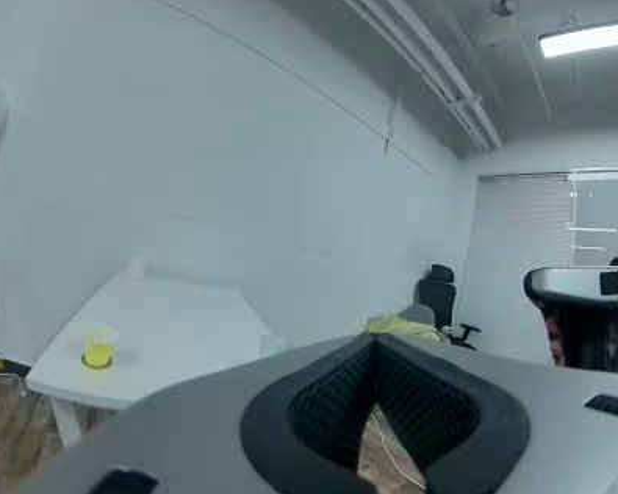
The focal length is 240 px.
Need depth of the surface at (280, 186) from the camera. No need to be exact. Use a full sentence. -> The distance between the camera and the surface at (280, 186) comes out to 1.4 m.
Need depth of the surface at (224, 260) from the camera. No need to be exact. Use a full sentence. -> The distance between the camera and the surface at (224, 260) comes out to 1.3 m.
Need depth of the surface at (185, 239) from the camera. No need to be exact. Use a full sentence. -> The distance between the camera and the surface at (185, 239) comes out to 1.2 m.
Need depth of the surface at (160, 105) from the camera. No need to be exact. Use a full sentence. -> The distance between the camera and the surface at (160, 105) comes out to 1.0 m.
